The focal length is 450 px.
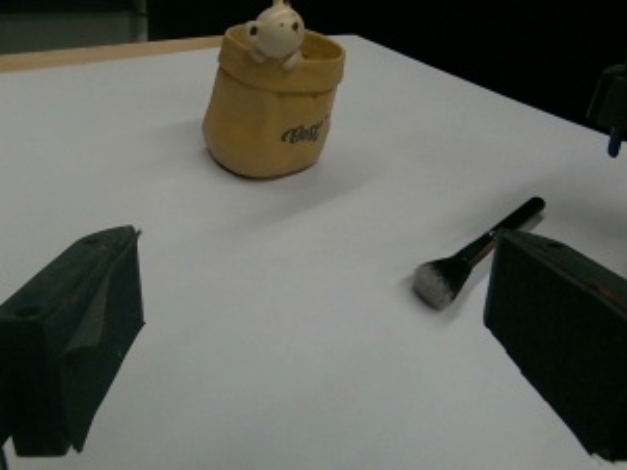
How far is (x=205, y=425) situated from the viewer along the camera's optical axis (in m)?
0.157

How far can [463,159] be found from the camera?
38.2cm

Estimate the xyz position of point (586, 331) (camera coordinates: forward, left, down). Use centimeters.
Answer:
(7.5, -4.2, 1.5)

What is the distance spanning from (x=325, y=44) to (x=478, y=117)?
0.230 meters

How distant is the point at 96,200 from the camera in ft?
0.788

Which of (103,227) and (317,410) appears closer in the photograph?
(317,410)

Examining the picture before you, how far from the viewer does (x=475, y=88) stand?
1.796 ft

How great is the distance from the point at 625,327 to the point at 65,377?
8.1cm

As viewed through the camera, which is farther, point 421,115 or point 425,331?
point 421,115

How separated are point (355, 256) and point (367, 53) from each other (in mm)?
415

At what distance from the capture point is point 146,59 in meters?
0.424

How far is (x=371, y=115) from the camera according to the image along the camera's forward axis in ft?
1.369

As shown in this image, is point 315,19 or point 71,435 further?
point 315,19

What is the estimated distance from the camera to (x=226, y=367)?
0.178 meters

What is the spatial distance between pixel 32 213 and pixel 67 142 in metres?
0.079

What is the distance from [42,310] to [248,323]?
0.141 meters

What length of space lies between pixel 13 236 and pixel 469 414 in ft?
0.722

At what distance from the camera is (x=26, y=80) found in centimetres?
33.9

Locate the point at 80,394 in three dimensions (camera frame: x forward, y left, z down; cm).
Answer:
(6.7, 3.6, 2.5)

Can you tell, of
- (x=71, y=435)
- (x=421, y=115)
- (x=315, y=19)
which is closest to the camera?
(x=71, y=435)

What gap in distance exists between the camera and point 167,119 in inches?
13.11

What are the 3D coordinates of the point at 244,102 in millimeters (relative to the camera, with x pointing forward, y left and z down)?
(261, 41, -77)

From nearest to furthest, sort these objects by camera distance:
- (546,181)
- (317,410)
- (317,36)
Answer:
(317,410)
(317,36)
(546,181)
